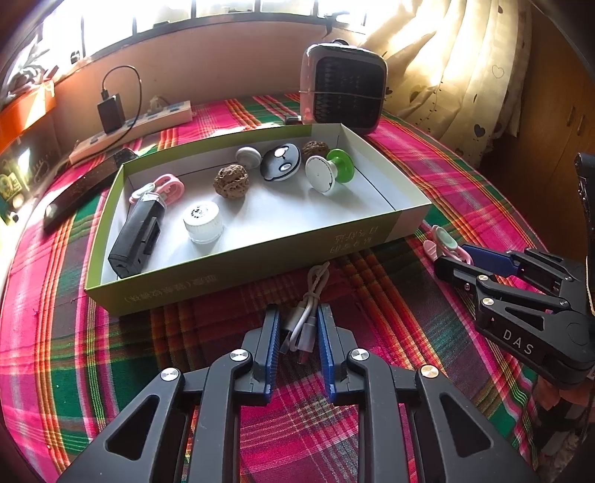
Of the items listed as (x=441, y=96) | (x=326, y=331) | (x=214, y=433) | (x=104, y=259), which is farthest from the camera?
(x=441, y=96)

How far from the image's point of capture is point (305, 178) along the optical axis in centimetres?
21.1

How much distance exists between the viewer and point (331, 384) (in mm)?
68

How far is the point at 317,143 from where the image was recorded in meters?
0.21

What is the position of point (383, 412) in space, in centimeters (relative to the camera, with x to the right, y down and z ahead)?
(2.4, 4.5, 4.9)

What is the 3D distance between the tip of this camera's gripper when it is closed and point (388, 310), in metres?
0.06

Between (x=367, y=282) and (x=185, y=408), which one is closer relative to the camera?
(x=185, y=408)

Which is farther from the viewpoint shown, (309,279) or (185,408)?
(309,279)

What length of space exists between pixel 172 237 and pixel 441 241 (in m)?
0.20

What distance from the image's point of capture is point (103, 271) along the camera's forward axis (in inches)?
4.30

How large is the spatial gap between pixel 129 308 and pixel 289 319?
0.325ft

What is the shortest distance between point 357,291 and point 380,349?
41 mm

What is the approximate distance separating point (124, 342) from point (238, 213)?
0.13m

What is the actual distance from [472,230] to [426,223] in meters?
0.07

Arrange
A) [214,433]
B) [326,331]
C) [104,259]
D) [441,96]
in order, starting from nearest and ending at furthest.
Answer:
[214,433]
[326,331]
[104,259]
[441,96]

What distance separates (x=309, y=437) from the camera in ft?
0.29

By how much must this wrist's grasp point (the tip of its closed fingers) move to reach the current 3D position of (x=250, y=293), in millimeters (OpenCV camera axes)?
(-29, -10, 6)

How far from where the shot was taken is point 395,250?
166mm

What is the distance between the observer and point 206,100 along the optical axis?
40.7 centimetres

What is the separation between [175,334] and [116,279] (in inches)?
2.57

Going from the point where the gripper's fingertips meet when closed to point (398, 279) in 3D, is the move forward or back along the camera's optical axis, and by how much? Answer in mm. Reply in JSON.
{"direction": "forward", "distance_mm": 20}

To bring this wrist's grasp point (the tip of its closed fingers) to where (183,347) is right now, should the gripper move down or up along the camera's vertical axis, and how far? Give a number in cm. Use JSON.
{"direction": "down", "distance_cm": 1.9}

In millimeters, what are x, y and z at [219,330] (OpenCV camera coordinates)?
(-44, 45, 120)

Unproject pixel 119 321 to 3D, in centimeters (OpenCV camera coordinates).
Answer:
(-11.8, 4.5, 11.3)

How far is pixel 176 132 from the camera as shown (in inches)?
11.27

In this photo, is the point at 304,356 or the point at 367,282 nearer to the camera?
the point at 304,356

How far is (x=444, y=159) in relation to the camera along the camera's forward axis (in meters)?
0.30
